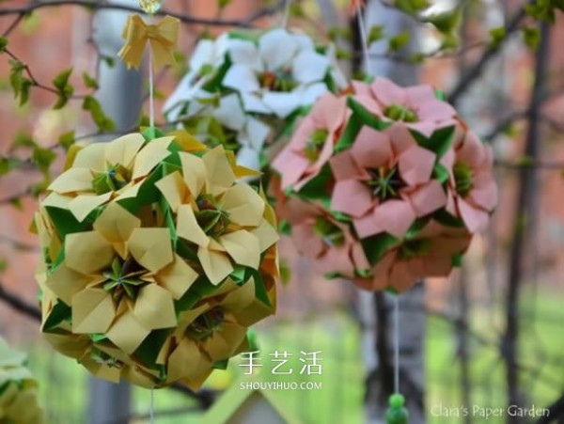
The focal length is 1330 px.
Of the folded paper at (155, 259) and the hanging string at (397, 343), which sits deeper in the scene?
hanging string
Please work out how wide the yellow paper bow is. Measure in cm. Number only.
3.0
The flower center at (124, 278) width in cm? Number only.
1.9
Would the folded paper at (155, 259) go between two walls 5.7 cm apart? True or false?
false
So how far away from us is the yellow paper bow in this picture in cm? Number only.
65.5
